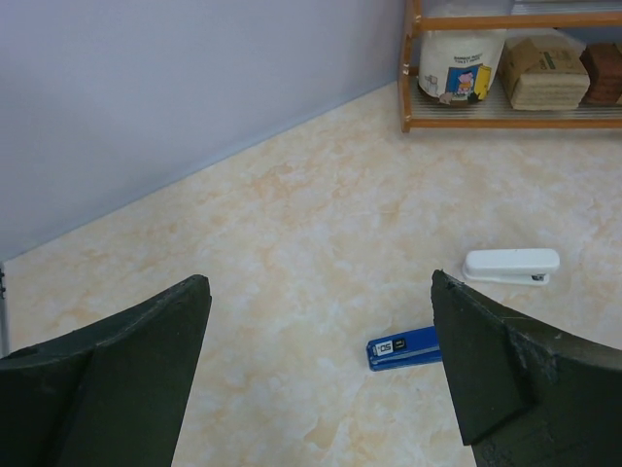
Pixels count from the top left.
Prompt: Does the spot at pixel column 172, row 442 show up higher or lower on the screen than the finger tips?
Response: Lower.

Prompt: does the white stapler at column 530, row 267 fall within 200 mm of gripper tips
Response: No.

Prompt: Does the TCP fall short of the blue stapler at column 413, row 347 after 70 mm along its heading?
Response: Yes.

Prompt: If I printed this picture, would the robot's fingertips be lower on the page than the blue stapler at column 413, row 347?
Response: No.

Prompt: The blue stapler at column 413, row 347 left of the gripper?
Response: No.

